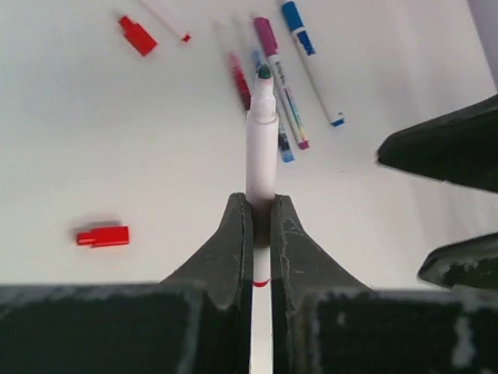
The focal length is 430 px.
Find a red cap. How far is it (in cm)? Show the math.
Pixel: (141, 39)
Edges: (119, 19), (150, 49)
Apparent size = √((150 − 119)² + (49 − 19)²) = 43 px
Real size ≈ 3.3 cm
Depth = focal length × real size ÷ apparent size = 430 × 3.3 ÷ 43 = 33.0 cm
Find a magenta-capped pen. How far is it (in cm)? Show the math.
Pixel: (261, 27)
Edges: (259, 17), (305, 148)
Apparent size = √((305 − 259)² + (148 − 17)²) = 139 px
Real size ≈ 14.1 cm
Depth = focal length × real size ÷ apparent size = 430 × 14.1 ÷ 139 = 43.6 cm
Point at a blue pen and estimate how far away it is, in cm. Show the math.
Pixel: (324, 88)
Edges: (287, 2), (339, 124)
Apparent size = √((339 − 287)² + (124 − 2)²) = 133 px
Real size ≈ 14.4 cm
Depth = focal length × real size ÷ apparent size = 430 × 14.4 ÷ 133 = 46.6 cm
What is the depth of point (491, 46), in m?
0.796
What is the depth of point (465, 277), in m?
0.131
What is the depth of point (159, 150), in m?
0.345
